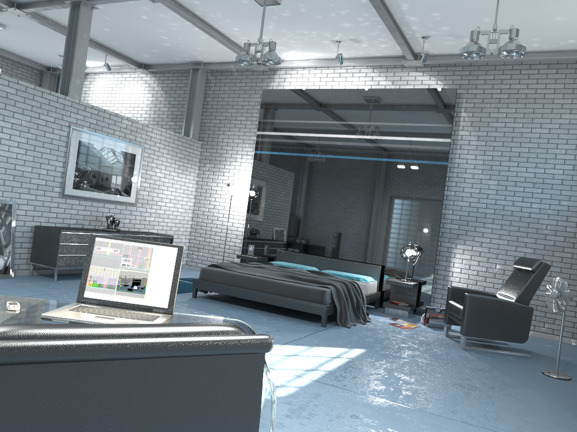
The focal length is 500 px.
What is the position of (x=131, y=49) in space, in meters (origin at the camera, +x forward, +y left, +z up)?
(9.36, 2.95, 3.13)

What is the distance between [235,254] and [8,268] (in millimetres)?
3910

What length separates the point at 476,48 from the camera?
16.7ft

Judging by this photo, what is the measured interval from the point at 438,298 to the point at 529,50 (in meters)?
3.82

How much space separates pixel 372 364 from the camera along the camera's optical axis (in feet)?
14.5

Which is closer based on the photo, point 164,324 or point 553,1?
point 164,324

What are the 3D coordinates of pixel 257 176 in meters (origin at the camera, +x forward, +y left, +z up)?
(9.00, 0.56, 0.71)

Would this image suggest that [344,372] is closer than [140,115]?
Yes

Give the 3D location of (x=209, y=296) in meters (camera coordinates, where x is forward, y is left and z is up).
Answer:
(6.92, 1.09, -1.11)

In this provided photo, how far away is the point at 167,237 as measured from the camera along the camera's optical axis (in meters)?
8.31

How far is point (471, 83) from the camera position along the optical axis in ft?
25.0

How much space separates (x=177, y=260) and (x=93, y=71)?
10.3m

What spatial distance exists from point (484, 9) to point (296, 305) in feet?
13.8

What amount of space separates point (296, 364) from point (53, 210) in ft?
15.0

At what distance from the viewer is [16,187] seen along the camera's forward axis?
6.43 m

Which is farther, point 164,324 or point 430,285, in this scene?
point 430,285

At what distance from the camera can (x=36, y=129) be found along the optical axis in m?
6.60

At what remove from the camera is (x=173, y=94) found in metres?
10.2

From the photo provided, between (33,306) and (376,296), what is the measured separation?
6220 mm

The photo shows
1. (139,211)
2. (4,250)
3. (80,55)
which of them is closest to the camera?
(4,250)

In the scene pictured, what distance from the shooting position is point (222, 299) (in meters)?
6.78

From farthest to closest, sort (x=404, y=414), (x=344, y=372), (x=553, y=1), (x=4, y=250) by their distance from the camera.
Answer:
(x=4, y=250) → (x=553, y=1) → (x=344, y=372) → (x=404, y=414)

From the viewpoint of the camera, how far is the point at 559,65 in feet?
23.3
